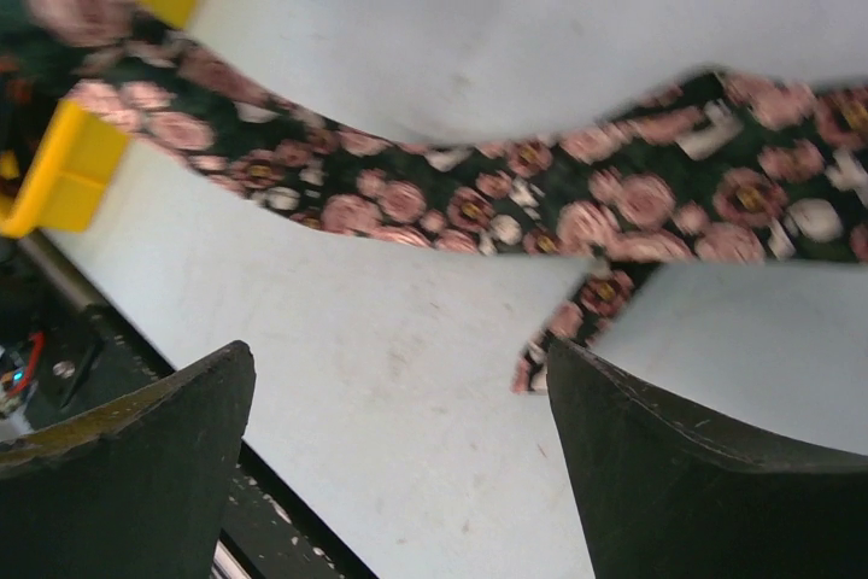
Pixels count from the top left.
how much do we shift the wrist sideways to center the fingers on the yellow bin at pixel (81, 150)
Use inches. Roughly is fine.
10 to the left
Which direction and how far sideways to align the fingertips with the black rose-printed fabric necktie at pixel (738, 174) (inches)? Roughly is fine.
6 to the right
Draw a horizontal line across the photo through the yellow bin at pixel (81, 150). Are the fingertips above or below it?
below
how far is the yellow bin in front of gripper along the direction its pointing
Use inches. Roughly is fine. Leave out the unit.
10
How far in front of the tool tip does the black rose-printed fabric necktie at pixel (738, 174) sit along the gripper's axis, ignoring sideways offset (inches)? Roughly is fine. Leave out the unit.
4
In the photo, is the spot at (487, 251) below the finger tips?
no
